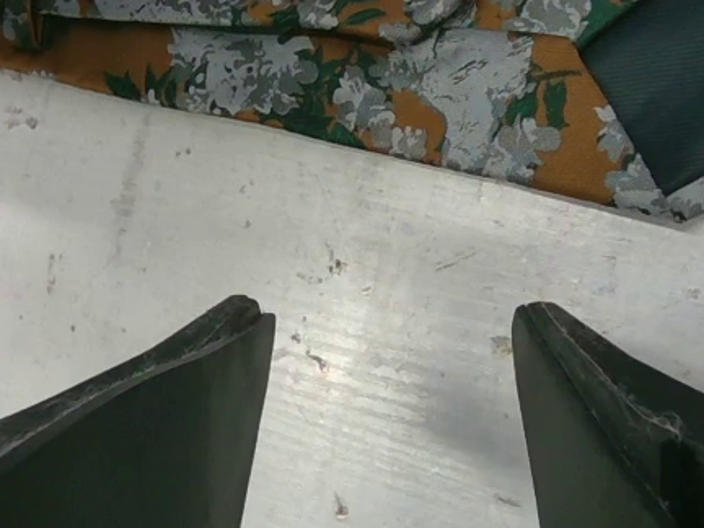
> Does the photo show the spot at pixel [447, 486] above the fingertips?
no
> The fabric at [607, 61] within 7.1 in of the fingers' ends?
yes
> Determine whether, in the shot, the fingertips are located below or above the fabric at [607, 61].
below
